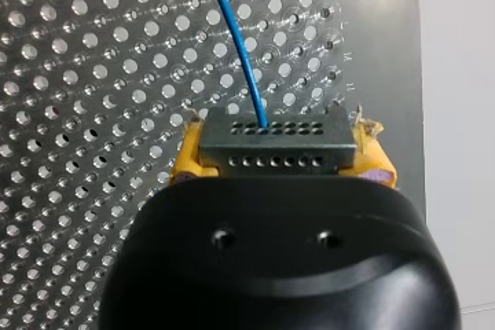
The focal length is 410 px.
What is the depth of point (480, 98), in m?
0.298
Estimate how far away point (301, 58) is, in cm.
27.7
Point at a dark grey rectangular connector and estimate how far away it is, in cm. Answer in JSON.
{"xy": [305, 146], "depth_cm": 12.6}
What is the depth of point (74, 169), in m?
0.298
